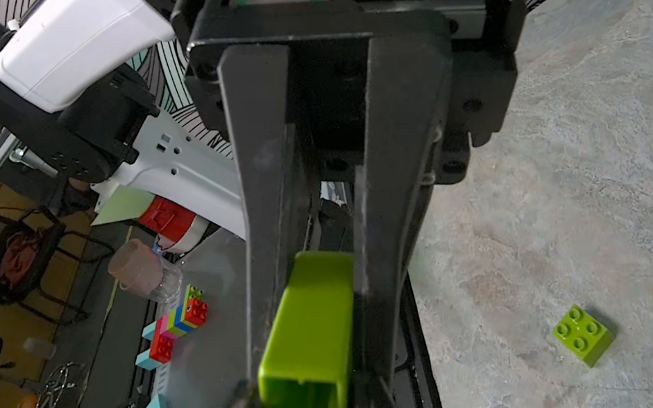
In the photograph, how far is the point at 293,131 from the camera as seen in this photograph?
0.124m

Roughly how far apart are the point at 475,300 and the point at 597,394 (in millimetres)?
128

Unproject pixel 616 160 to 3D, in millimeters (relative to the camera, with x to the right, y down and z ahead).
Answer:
(277, -43, 468)

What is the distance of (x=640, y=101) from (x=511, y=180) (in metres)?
0.141

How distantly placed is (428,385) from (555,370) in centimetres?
12.2

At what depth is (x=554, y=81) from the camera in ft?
1.809

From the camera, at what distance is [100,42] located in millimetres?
270

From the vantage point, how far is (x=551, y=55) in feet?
1.873

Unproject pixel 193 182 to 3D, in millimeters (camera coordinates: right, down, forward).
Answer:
(-129, -22, 445)

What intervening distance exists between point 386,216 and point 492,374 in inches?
15.99

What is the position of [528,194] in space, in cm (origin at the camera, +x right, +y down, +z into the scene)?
(21.3, -1.4, 51.7)

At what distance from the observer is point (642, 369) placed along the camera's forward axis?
1.297 feet

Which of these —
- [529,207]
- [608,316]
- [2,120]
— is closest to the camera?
[2,120]

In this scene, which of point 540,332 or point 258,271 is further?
point 540,332

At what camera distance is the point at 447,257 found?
55.3 cm

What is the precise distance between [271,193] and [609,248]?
421mm

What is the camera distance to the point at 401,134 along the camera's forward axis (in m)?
0.117

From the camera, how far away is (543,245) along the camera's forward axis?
48.5 centimetres

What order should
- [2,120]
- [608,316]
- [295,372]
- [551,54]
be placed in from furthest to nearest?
[551,54]
[608,316]
[2,120]
[295,372]

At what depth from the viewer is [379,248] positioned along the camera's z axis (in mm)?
113

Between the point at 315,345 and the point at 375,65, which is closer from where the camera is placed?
the point at 315,345

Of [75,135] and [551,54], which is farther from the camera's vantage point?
[551,54]

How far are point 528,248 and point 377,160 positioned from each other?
424 millimetres
